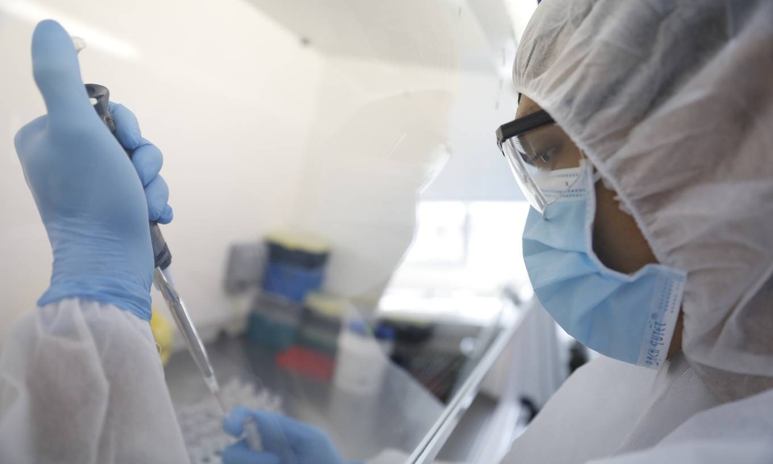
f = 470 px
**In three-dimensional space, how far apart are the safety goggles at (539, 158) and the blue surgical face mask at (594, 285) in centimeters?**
8.8 centimetres

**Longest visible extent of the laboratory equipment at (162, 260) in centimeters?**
23.4 centimetres

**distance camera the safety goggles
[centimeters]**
31.0 centimetres

